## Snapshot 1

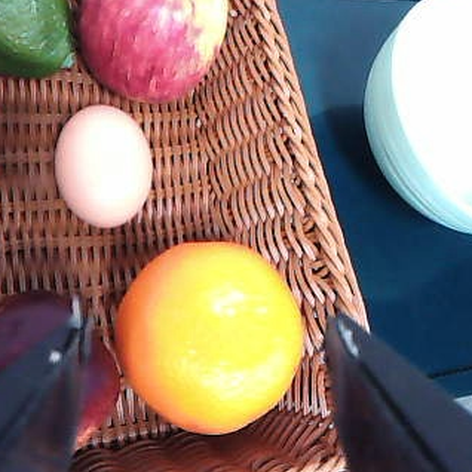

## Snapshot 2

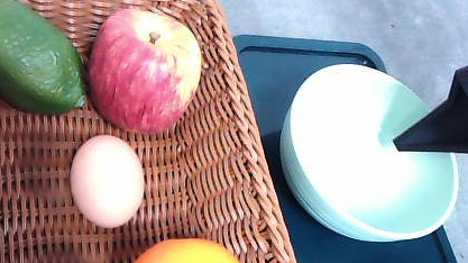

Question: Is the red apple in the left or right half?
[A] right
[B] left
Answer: B

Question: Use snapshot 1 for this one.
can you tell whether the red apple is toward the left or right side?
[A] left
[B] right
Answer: A

